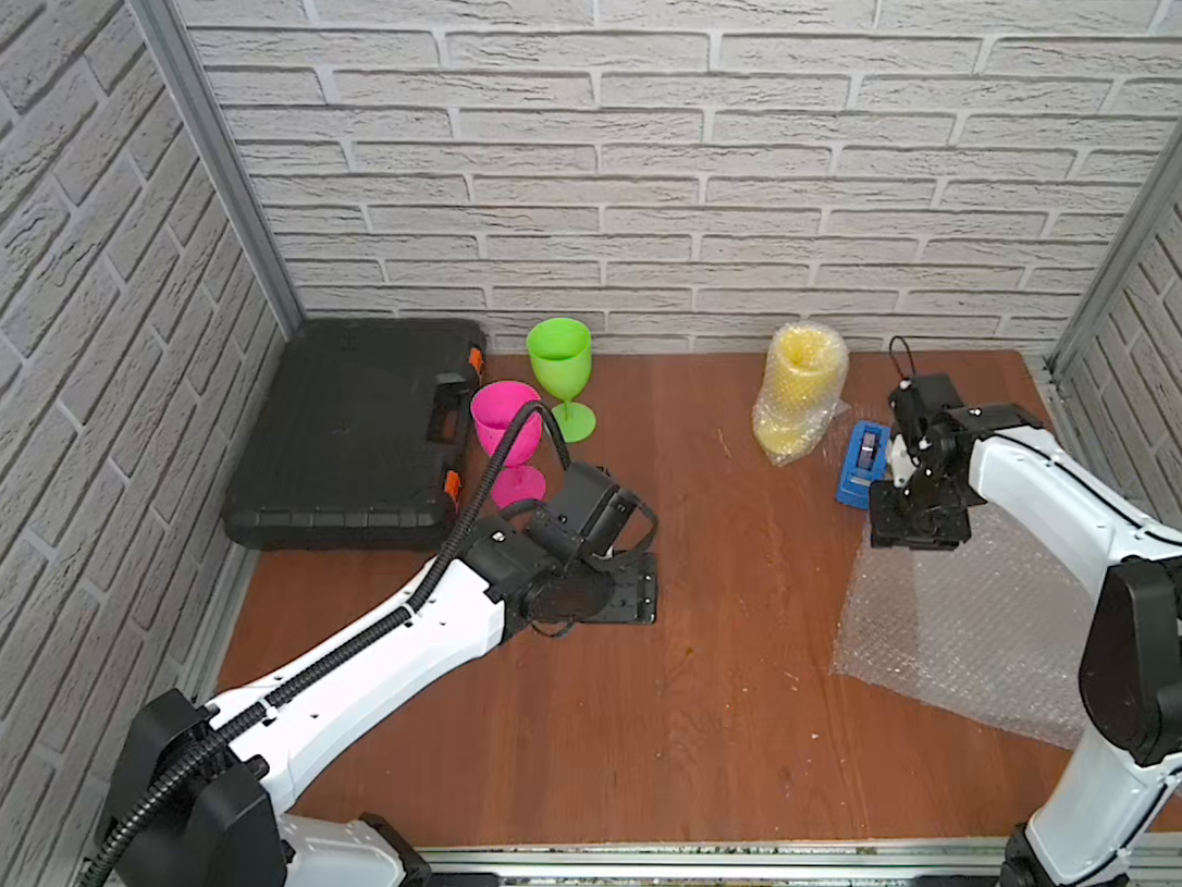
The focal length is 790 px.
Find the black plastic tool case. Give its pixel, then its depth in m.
(358, 435), 1.039 m
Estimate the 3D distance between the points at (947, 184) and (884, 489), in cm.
45.7
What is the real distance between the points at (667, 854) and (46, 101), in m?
0.934
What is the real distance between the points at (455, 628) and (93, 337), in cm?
53.8
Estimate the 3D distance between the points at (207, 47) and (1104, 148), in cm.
109.1
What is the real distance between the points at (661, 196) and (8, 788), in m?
0.928
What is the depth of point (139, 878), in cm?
43.0
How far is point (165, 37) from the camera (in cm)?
86.4
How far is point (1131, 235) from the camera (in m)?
1.058
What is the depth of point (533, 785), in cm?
83.5
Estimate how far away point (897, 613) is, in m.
0.951
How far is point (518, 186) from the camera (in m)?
1.046
